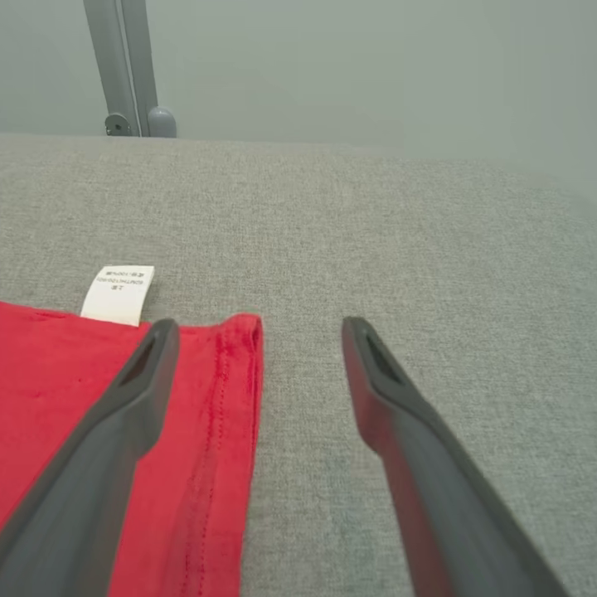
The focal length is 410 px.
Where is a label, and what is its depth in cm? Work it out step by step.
Position in the image: (117, 293)
Edges: (109, 320), (125, 265)
Size in pixels = sqrt((125 - 109)**2 + (320 - 265)**2) = 57 px
Real size ~ 2.8 cm
Distance from the camera = focal length * real size / size in pixels = 410 * 2.8 / 57 = 20.1 cm
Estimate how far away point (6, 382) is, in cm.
16.3
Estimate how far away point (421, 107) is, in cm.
58.5
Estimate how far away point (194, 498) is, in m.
0.143
